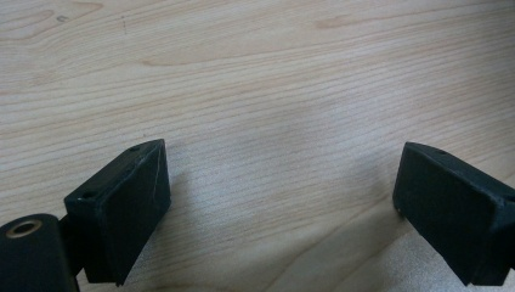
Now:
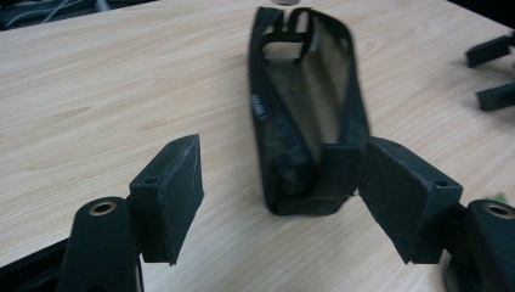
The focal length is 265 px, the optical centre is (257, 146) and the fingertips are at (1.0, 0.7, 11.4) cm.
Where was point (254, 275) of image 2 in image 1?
out of view
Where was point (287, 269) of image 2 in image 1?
out of view
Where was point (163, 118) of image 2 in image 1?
[351, 14]
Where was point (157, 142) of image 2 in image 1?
[346, 53]
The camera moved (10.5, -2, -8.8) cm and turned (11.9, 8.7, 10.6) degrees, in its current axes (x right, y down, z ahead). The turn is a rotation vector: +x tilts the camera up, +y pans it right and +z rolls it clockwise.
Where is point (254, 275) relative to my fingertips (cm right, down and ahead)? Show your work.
In image 1: out of view, so can't triangulate
Depth ≈ 16.7 cm
Right of the camera = (x − centre x) × depth / focal length = (254 − 257) × 16.7 / 265 = -0.2 cm
Down from the camera = (y − centre y) × depth / focal length = (275 − 146) × 16.7 / 265 = 8.1 cm
Offset = (right, down, depth) − fingertips = (-0.2, 8.1, 16.7) − (1.0, 0.7, 11.4) = (-1.2, 7.4, 5.3) cm
Between the fingers? no
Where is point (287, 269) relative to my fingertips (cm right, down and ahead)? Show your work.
In image 1: out of view, so can't triangulate
Depth ≈ 17.1 cm
Right of the camera = (x − centre x) × depth / focal length = (287 − 257) × 17.1 / 265 = 1.9 cm
Down from the camera = (y − centre y) × depth / focal length = (269 − 146) × 17.1 / 265 = 7.9 cm
Offset = (right, down, depth) − fingertips = (1.9, 7.9, 17.1) − (1.0, 0.7, 11.4) = (0.9, 7.2, 5.7) cm
Between the fingers? no
